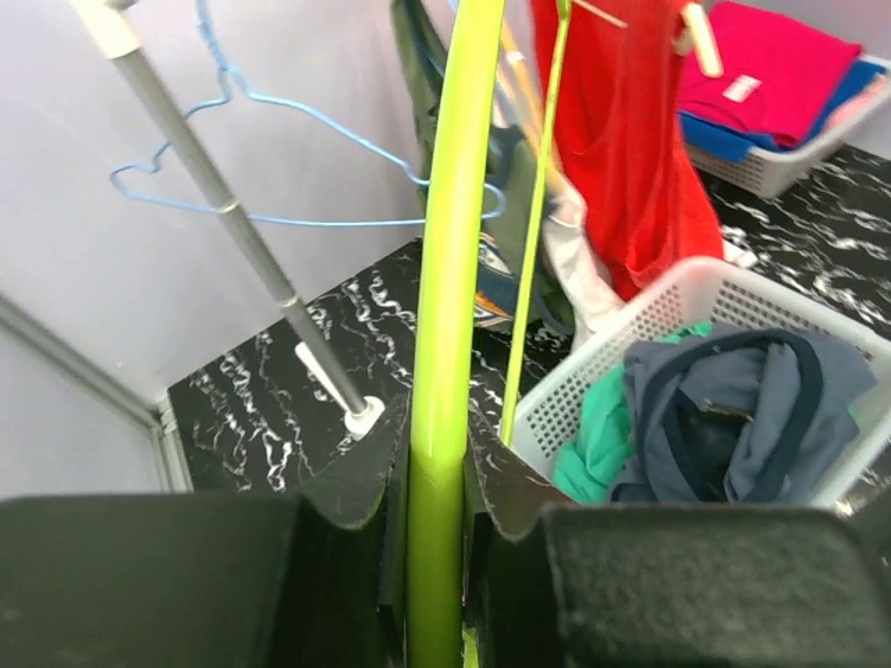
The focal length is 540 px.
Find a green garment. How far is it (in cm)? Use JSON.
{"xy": [589, 465], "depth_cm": 56.1}
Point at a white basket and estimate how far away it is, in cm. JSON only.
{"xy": [703, 288], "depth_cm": 64.9}
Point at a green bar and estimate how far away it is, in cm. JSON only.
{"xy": [440, 402], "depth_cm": 10.2}
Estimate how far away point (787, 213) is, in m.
0.782
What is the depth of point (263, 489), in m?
0.725
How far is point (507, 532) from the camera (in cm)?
6.2
